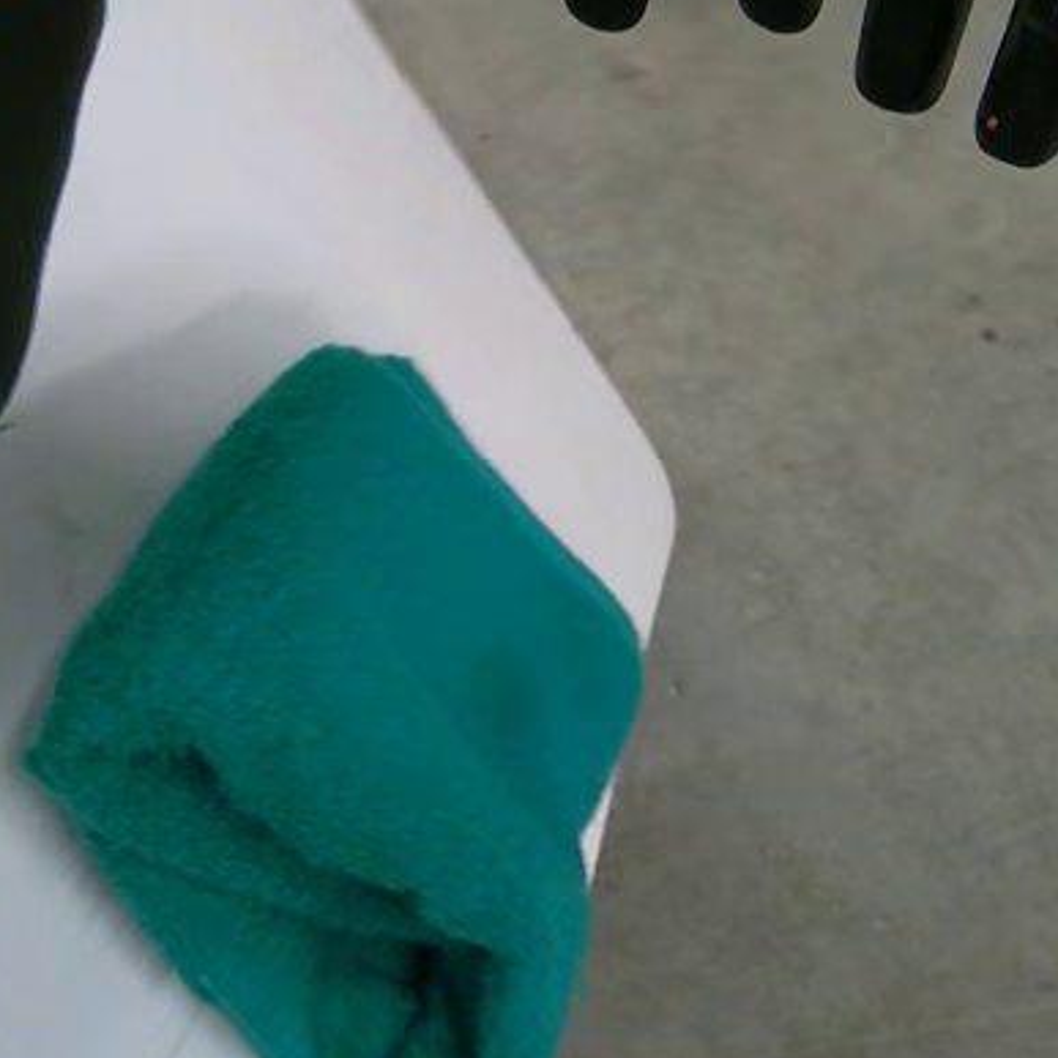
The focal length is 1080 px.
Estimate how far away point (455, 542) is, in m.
0.35
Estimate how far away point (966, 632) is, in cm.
69.8
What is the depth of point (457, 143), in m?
0.63
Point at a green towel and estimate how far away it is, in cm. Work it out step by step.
Position in the image: (340, 717)
Opposite edges: (161, 515), (572, 987)
Apparent size = √((572 - 161)² + (987 - 515)²) = 626 px
Real size ≈ 16.0 cm
Depth = focal length × real size / apparent size = 1080 × 16.0 / 626 = 27.6 cm
